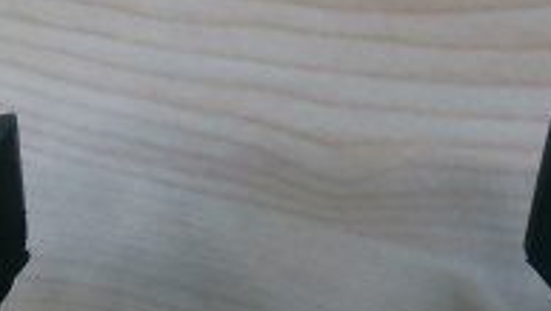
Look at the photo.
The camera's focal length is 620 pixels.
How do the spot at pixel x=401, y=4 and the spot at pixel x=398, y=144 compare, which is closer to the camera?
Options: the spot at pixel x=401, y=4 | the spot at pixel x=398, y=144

the spot at pixel x=398, y=144

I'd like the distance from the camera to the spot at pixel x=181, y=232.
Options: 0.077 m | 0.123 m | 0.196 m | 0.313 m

0.123 m

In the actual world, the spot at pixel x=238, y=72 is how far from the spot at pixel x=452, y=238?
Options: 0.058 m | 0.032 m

0.058 m

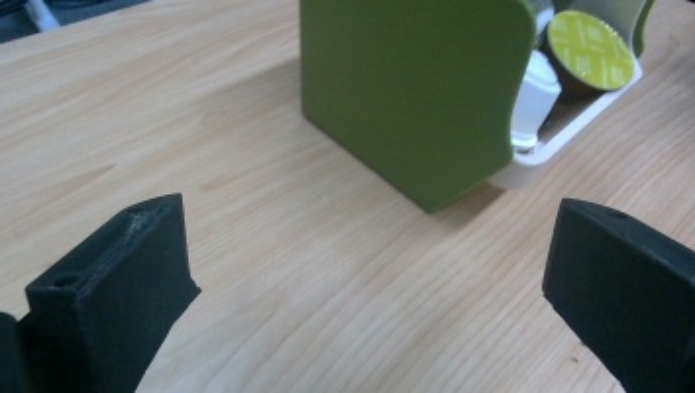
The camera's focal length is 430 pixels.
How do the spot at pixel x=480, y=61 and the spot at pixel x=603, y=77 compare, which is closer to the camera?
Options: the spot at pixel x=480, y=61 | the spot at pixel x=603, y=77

the spot at pixel x=480, y=61

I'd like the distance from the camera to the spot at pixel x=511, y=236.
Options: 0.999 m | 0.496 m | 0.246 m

0.246 m

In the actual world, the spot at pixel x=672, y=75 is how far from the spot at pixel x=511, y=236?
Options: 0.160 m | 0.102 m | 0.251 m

0.251 m

